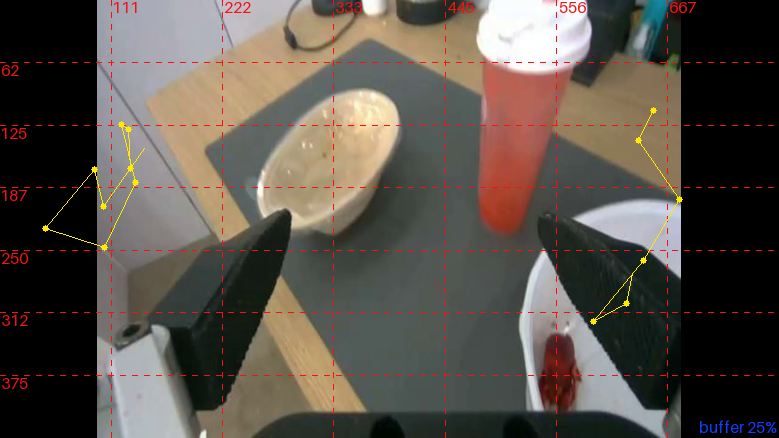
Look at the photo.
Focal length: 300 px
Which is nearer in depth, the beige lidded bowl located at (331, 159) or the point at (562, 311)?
Should be the point at (562, 311).
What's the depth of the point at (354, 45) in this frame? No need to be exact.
Close to 26 inches.
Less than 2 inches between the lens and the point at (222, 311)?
no
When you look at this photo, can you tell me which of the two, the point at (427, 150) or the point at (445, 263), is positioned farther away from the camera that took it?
The point at (427, 150) is farther.
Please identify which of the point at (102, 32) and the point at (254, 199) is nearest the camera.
The point at (254, 199) is closer to the camera.
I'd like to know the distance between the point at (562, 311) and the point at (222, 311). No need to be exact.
I'd say 12 inches.
